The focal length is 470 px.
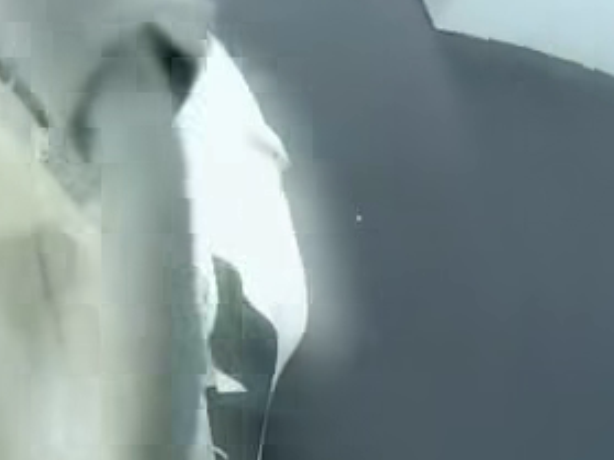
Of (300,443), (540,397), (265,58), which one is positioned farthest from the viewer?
(265,58)

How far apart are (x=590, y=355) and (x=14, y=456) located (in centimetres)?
25.3

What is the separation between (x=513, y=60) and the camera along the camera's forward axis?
0.814 feet

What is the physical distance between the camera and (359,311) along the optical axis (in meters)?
0.18

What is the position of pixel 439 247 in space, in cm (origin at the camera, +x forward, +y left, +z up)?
(19.4, -5.6, -0.5)

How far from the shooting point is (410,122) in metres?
0.21

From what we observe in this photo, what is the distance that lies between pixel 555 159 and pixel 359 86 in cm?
11.2

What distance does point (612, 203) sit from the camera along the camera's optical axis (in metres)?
0.23

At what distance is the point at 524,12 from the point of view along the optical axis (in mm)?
224

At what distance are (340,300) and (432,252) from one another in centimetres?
4.7

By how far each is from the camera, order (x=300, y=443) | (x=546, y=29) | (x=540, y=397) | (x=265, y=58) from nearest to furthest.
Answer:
(x=300, y=443) < (x=540, y=397) < (x=265, y=58) < (x=546, y=29)

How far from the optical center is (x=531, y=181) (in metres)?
0.22

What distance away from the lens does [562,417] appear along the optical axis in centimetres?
18.0

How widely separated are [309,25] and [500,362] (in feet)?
0.60

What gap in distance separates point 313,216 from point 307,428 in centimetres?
8.2

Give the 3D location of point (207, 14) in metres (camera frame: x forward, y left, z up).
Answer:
(0.219, 0.045, 0.114)

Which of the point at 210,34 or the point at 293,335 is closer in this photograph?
the point at 293,335

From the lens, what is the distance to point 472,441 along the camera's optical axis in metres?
0.17

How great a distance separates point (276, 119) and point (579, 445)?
0.669 ft

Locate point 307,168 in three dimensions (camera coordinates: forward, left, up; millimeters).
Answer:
(195, 0, 26)

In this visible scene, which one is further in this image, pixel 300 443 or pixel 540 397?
pixel 540 397

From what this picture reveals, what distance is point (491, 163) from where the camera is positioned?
21.6 cm
